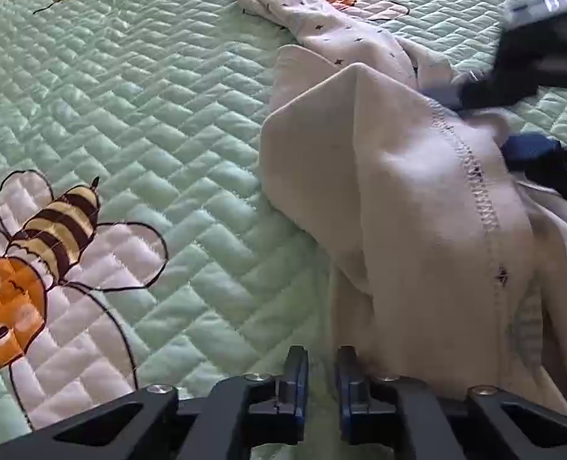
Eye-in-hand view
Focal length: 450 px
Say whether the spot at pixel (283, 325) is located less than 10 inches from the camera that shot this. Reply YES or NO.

YES

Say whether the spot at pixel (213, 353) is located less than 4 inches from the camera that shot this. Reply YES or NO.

NO

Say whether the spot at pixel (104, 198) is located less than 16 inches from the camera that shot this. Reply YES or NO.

YES

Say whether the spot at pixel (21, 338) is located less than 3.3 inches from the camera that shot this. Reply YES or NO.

NO

